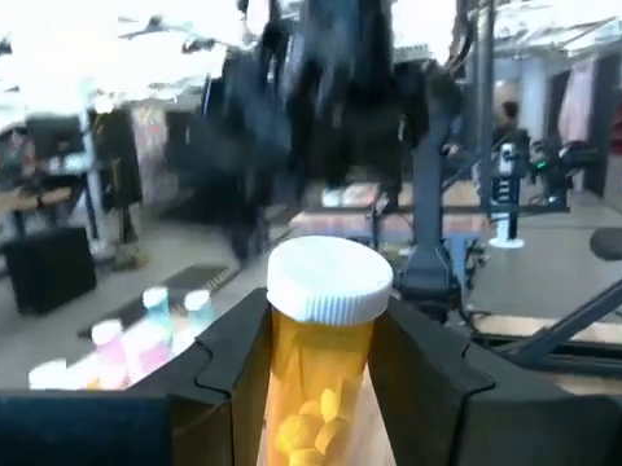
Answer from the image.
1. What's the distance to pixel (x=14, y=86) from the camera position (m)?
Somewhere near 3.37 metres.
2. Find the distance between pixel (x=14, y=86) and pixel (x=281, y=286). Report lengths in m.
About 4.31 metres, straight-line.
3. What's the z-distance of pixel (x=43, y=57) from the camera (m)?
It's roughly 3.43 metres from the lens.
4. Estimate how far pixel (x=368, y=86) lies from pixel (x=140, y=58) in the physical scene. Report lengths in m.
About 4.27 metres.
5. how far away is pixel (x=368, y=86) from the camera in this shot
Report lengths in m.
Approximately 0.22 metres.
